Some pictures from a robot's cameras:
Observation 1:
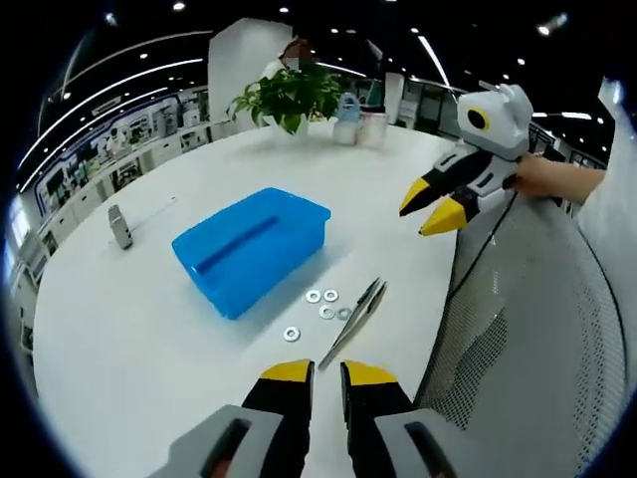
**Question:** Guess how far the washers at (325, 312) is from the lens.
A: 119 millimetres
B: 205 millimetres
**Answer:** B

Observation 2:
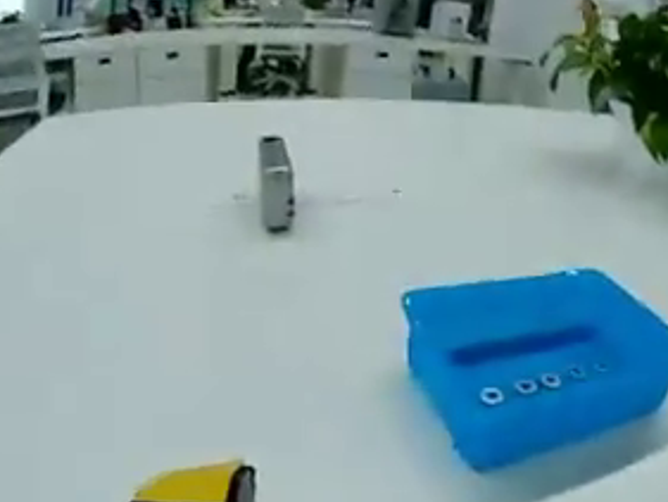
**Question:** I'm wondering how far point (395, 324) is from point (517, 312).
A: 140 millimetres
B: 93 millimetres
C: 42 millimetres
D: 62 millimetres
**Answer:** B

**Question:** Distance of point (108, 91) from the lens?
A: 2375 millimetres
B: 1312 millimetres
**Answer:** A

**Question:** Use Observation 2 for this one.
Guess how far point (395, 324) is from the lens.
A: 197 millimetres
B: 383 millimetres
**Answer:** B

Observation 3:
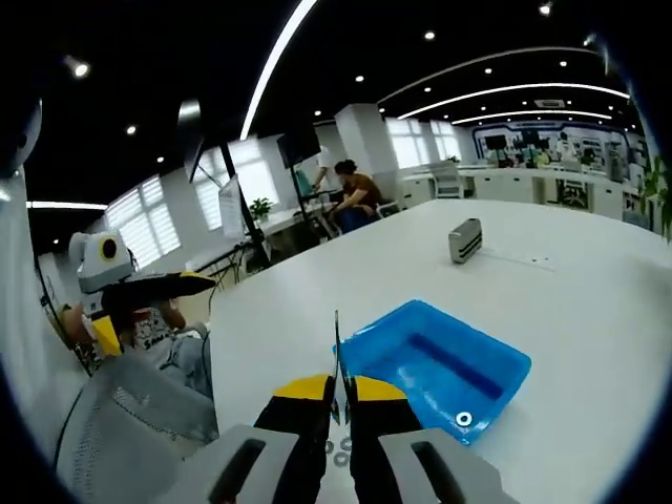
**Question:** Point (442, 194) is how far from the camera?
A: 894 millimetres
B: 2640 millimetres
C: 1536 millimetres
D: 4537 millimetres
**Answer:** B

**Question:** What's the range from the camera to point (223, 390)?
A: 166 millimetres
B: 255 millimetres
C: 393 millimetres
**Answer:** B

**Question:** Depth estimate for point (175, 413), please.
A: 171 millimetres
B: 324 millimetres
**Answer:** A

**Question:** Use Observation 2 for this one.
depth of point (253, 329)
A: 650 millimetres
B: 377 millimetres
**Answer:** B

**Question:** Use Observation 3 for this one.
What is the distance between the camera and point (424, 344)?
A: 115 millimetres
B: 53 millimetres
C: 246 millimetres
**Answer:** C

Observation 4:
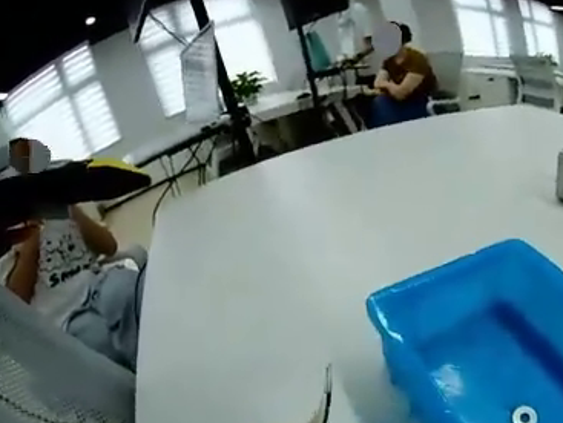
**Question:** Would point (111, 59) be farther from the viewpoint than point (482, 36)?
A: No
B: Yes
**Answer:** A

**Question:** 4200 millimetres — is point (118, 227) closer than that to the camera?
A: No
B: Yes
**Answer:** B

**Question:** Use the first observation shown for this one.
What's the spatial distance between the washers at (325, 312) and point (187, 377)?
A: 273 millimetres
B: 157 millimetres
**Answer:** B

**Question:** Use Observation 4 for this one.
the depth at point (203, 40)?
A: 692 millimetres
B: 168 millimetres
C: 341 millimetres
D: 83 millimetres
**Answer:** A

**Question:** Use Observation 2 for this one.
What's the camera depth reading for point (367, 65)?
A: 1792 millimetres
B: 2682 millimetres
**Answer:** B

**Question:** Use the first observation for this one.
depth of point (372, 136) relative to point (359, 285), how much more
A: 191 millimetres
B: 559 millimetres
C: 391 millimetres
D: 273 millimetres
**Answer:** C

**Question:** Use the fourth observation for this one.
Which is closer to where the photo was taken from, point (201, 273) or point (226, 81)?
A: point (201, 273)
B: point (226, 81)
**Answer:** A

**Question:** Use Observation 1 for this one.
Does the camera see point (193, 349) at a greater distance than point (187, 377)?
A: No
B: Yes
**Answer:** B

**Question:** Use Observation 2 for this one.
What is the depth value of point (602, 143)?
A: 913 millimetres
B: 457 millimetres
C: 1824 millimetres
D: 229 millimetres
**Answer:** A

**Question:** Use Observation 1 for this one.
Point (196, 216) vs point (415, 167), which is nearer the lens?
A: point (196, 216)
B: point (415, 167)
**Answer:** A

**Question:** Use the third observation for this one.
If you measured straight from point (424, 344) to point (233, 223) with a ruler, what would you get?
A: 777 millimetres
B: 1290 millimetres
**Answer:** A

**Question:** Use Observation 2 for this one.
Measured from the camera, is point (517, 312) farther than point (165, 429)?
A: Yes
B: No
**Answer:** A

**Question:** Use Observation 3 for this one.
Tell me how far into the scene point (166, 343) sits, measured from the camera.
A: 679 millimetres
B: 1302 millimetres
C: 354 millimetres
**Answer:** A

